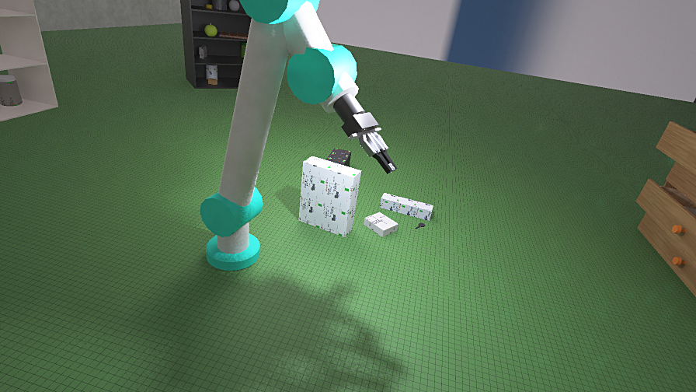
Between point (x=614, y=214) and the box near (x=328, y=195), the one more in the foreground is the box near (x=328, y=195).
The camera is separated from point (x=271, y=104) by 78.4 centimetres.
The camera sees point (x=127, y=264) at a depth of 94.3 centimetres.
